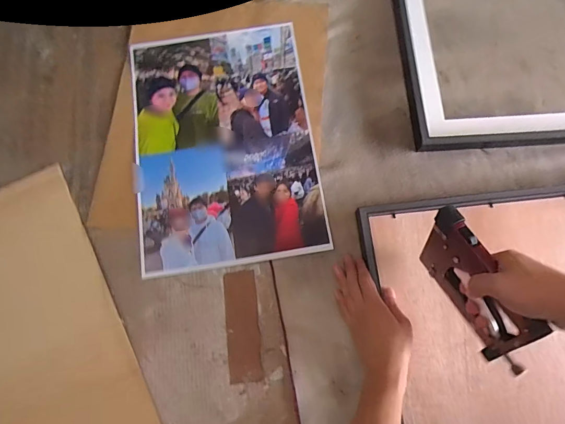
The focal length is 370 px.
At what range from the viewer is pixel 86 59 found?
0.676 m

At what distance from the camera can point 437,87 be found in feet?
2.060

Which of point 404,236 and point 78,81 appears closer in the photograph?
point 404,236

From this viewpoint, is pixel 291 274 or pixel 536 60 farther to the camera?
pixel 536 60

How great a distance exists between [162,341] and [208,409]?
11.7cm

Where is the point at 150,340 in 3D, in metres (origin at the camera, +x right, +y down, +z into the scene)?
(-0.199, 0.193, 0.553)

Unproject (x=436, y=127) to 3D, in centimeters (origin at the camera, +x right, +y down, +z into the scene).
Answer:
(24.5, -13.5, 58.5)

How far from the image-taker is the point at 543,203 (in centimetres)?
56.5

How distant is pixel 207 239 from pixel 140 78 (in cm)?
32.4

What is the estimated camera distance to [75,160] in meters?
0.628

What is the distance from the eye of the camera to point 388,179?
0.590 meters

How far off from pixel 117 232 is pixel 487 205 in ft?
1.905

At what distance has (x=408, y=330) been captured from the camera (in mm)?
486

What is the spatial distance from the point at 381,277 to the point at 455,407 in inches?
7.82

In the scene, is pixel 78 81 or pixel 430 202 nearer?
pixel 430 202

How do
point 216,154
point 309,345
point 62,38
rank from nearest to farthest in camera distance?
1. point 309,345
2. point 216,154
3. point 62,38

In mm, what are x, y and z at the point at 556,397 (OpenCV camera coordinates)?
(381, 257, 509)

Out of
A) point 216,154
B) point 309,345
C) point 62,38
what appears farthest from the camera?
point 62,38

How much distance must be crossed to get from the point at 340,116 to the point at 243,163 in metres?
0.183

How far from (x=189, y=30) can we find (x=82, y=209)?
0.368 metres

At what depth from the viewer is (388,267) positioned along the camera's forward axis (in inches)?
21.60

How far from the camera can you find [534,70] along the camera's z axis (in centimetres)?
64.9

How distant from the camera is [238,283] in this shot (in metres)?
0.567
